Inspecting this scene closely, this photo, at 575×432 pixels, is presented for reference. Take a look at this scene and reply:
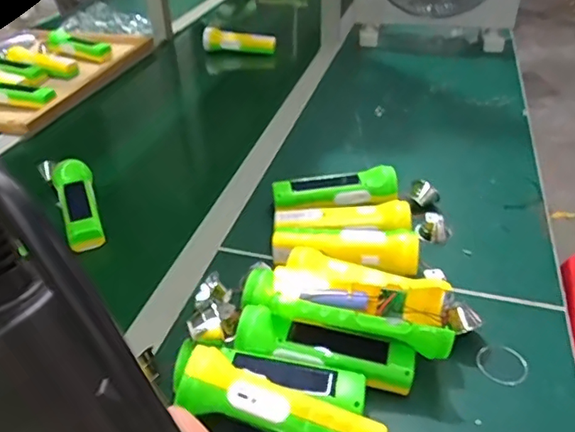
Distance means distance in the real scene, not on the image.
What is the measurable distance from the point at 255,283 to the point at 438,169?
0.397 m

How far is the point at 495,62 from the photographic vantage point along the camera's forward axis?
1208 mm

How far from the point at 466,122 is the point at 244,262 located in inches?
20.36

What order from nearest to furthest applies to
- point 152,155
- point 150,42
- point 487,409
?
point 487,409, point 150,42, point 152,155

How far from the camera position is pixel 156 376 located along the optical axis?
487 mm

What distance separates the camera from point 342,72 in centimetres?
115.0

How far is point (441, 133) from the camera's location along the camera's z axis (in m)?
0.911

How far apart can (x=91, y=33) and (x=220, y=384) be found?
1246mm

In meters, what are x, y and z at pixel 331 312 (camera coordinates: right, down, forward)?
(0.039, 0.085, 0.479)

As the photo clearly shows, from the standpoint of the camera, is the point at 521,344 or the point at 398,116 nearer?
the point at 521,344

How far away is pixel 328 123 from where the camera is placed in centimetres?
96.6

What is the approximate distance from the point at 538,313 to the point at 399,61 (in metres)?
0.870

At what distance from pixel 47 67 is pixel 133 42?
28.9cm

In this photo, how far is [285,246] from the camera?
2.018 ft

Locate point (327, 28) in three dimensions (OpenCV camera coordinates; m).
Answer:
(0.096, -0.449, 1.299)

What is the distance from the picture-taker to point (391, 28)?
1.342 m

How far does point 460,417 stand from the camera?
0.474 metres

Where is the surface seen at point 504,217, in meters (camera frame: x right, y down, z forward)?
(0.284, 0.001, 0.709)

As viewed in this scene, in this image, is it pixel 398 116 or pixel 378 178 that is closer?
pixel 378 178

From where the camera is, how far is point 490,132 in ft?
2.969

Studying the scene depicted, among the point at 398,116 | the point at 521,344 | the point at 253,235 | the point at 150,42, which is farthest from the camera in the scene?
the point at 150,42

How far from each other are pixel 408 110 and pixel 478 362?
0.599 metres
